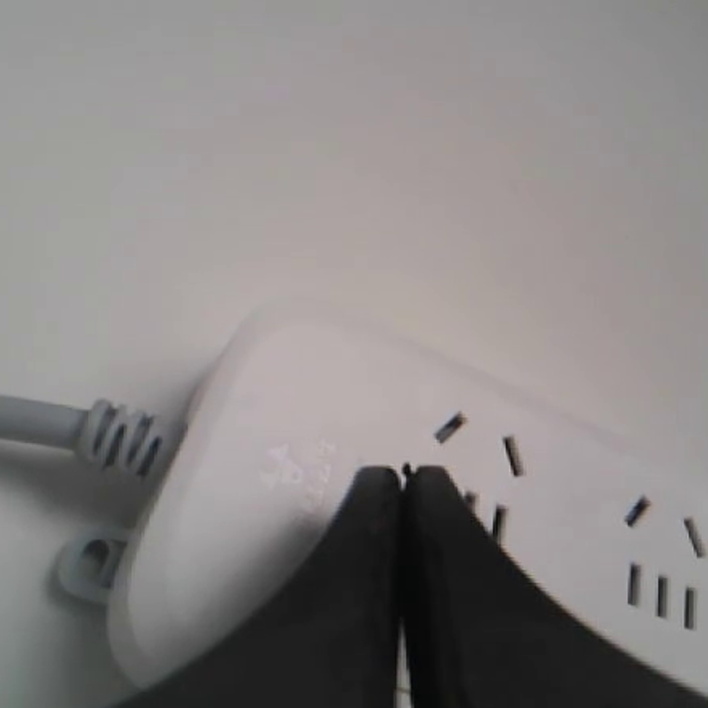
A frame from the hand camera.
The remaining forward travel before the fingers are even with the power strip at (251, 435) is 2 centimetres.
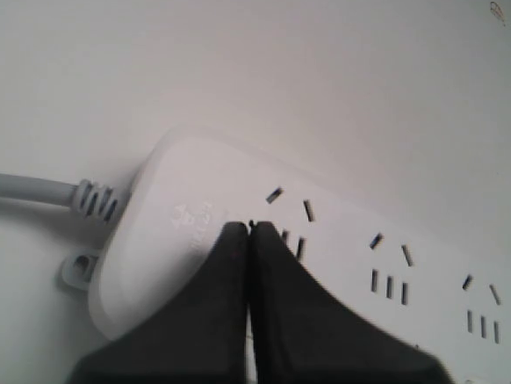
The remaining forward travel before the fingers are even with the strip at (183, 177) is 3 centimetres.
